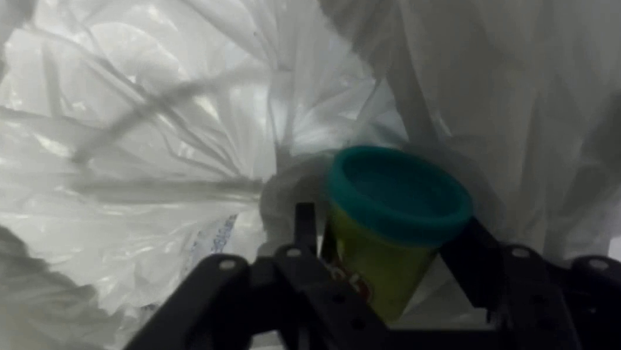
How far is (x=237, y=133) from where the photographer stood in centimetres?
16.2

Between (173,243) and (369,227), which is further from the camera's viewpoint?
(173,243)

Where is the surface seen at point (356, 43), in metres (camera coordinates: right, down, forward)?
(0.016, -0.046, 0.149)

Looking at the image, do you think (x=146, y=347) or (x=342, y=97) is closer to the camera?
(x=146, y=347)

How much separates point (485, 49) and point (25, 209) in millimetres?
182

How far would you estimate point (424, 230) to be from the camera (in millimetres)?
135

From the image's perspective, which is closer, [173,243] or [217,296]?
[217,296]

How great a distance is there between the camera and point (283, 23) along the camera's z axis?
148 mm

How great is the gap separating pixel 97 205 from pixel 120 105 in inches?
1.71

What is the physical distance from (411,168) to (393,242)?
0.036m

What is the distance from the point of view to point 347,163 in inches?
6.07

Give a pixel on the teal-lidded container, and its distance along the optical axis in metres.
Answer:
[397, 203], 0.151 metres

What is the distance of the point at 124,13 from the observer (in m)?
0.143

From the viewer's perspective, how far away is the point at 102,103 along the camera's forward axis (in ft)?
0.505

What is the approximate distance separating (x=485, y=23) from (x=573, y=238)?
8.6 centimetres

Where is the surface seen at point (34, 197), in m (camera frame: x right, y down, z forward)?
(-0.107, 0.009, 0.166)

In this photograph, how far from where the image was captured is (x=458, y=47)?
148 millimetres

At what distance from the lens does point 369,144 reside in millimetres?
166
